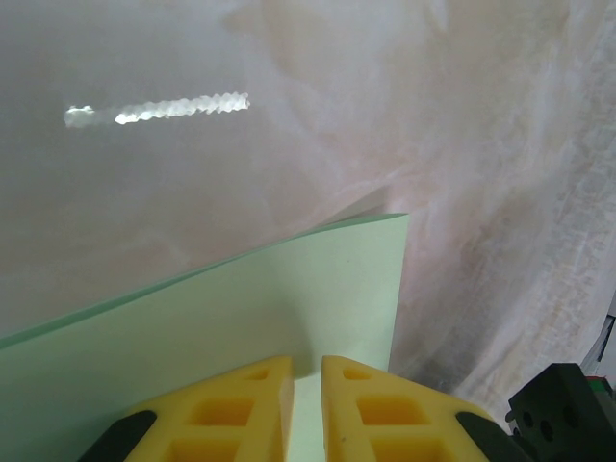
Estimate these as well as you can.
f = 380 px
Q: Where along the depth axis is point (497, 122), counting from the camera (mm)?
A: The depth is 128 mm.
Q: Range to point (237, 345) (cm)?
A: Maybe 7.8 cm.
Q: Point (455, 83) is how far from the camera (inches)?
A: Looks like 4.1 in.
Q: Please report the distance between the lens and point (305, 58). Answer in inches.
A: I'd say 2.7 in.
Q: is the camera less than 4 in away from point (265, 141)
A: Yep
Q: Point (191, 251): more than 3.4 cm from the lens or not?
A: Yep
